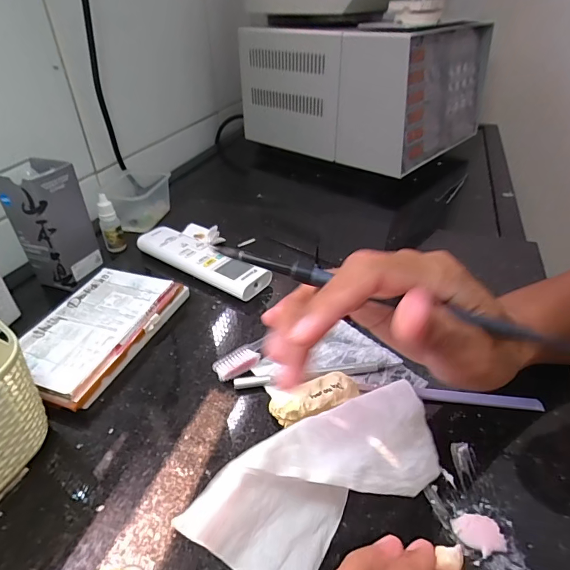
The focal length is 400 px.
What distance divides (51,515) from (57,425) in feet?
0.210

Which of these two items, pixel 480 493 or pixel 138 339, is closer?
pixel 480 493

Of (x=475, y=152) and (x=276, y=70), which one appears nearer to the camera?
(x=276, y=70)

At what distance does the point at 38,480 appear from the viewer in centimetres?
25.5

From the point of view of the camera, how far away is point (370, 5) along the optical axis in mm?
628

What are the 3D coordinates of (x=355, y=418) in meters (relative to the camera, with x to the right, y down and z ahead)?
(0.044, 0.083, 0.247)

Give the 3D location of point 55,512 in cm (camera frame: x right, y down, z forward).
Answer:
(-14.1, 13.9, 23.9)

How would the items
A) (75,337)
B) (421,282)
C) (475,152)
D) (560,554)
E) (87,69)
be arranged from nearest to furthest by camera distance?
(421,282)
(560,554)
(75,337)
(87,69)
(475,152)

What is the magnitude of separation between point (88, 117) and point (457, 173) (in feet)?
2.177

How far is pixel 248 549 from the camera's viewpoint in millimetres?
200

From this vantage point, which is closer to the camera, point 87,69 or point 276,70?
point 87,69

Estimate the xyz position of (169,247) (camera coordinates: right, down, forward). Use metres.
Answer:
(-0.133, -0.043, 0.455)

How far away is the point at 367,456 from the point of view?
22.8 centimetres

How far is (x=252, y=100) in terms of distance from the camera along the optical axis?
772 millimetres

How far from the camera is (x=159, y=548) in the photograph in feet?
0.727

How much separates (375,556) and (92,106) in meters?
0.613

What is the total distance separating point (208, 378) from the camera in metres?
0.322

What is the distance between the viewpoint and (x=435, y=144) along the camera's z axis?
0.704 metres

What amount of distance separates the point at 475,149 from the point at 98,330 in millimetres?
840

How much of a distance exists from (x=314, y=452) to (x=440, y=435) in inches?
4.21

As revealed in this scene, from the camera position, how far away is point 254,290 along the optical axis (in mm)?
410

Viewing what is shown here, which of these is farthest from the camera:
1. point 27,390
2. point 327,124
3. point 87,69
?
point 327,124

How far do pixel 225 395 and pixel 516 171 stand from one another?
1.004 meters
